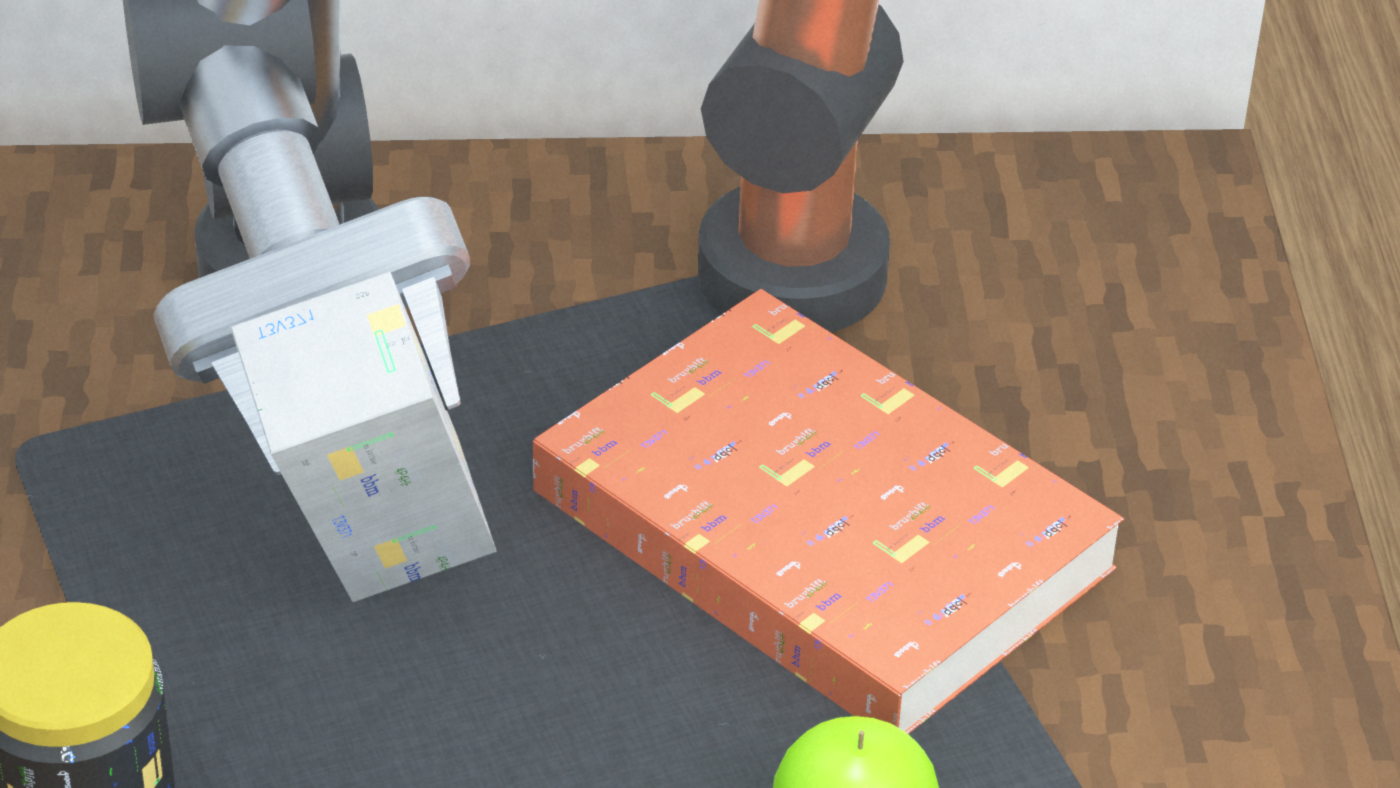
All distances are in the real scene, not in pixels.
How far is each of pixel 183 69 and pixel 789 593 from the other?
0.39 meters

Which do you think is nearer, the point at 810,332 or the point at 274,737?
the point at 274,737

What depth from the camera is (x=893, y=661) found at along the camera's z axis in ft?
5.27

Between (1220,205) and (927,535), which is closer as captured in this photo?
(927,535)

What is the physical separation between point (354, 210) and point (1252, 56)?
1.812ft

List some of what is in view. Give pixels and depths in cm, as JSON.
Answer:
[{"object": "book", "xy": [827, 510], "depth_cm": 168.1}]

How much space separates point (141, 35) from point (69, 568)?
27.2 centimetres

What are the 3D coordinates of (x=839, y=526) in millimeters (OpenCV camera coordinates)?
(69, 65, 1673)

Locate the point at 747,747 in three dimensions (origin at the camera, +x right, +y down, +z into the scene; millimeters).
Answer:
(23, 168, 1610)

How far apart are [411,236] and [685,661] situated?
250mm

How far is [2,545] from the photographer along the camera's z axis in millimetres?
1701

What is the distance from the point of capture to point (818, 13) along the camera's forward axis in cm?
170.7

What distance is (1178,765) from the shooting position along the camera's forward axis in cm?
161.2

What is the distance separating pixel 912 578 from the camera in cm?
164.8

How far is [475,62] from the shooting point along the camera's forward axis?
1.99m

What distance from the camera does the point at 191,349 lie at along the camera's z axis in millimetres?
1574

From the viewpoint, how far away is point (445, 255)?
1584mm

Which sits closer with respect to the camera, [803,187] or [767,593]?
[767,593]
